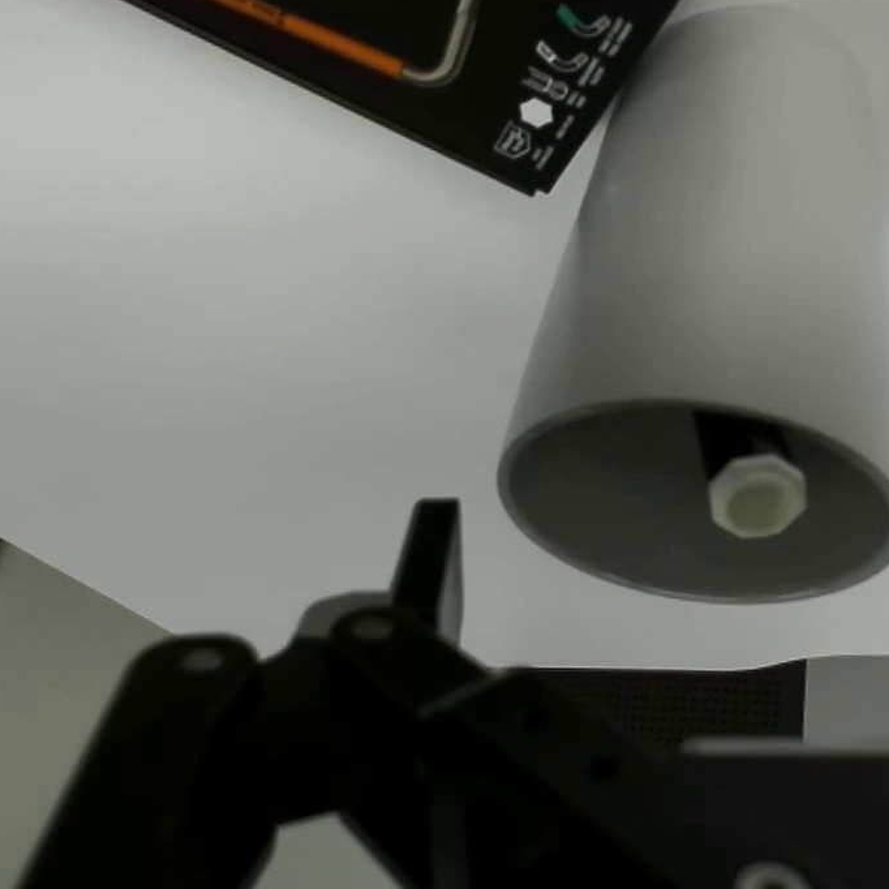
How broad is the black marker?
1.4 centimeters.
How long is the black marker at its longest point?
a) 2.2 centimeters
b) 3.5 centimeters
a
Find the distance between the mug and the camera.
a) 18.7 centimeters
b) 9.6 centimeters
a
